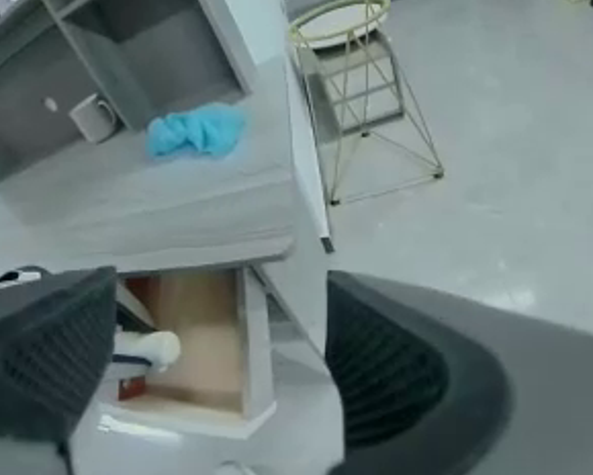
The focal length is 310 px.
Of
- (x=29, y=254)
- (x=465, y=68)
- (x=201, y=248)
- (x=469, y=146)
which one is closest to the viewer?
(x=201, y=248)

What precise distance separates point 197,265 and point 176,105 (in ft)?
1.404

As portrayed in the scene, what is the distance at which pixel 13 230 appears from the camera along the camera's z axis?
1.499 ft

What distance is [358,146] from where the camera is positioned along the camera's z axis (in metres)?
1.426

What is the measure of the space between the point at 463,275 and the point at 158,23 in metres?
1.074

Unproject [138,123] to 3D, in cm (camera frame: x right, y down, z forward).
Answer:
(-32.3, -22.0, 54.4)

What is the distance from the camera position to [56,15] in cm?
31.8

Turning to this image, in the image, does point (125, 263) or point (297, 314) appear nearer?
point (125, 263)

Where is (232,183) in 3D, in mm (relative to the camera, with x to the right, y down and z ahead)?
(-74, -61, 354)

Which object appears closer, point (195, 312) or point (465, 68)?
point (195, 312)

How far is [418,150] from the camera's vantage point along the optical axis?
4.248 feet

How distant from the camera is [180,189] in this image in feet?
1.241

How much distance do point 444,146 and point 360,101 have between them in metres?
0.488

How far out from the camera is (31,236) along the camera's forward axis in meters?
0.421

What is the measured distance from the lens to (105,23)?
0.433m

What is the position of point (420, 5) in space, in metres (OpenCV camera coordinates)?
(1.169, -1.802, 2.095)

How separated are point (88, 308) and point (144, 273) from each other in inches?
10.28

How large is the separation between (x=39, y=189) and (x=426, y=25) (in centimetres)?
246.1

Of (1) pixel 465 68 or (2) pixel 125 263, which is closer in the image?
(2) pixel 125 263

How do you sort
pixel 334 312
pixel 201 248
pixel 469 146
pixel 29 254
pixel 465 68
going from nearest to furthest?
pixel 334 312, pixel 201 248, pixel 29 254, pixel 469 146, pixel 465 68

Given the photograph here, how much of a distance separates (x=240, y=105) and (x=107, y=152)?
308 mm

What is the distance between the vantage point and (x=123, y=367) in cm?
29.5

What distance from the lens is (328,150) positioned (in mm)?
1463
